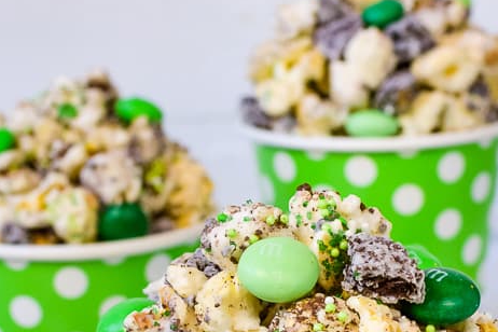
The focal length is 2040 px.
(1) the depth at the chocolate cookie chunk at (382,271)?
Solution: 39.6 cm
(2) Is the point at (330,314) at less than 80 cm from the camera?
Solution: Yes
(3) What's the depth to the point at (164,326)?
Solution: 41.1 cm
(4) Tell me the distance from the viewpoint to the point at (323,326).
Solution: 39.5 cm
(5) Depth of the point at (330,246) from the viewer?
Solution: 40.8 cm
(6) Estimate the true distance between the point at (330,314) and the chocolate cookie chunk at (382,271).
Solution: 1.3 cm
